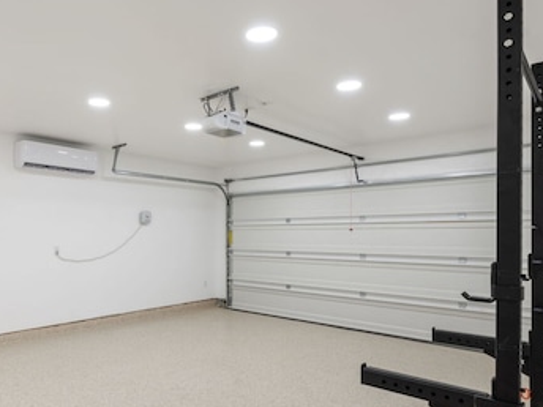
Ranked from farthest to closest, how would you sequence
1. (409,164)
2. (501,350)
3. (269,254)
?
(269,254), (409,164), (501,350)

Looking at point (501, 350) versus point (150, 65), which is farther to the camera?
point (150, 65)

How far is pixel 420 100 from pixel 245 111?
149 cm

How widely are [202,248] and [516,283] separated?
560 centimetres

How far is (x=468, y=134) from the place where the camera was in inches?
200

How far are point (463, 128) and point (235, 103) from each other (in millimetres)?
2738

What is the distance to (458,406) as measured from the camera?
5.09 feet

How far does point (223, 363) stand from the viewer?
3781 millimetres

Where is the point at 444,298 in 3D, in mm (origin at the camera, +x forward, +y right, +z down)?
(5065, 1896, 1111)

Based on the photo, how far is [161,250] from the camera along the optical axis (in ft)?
19.7

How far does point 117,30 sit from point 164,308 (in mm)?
4553

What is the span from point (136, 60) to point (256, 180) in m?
4.07

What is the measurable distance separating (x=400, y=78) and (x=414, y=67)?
0.21 meters

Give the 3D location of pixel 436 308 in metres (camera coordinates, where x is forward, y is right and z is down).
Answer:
(5.11, 1.83, 1.23)

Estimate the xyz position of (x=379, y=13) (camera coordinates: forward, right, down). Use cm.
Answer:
(234, 52, -96)

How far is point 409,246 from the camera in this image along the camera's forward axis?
5324mm

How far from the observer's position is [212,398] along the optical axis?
2.91 meters

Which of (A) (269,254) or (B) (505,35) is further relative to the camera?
(A) (269,254)

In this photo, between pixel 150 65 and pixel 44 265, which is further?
pixel 44 265

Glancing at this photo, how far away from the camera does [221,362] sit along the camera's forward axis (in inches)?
151

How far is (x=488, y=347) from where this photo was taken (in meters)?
2.31

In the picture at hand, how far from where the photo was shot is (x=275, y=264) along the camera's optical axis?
6362 millimetres

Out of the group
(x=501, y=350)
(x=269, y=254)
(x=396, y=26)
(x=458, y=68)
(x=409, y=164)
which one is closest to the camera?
(x=501, y=350)
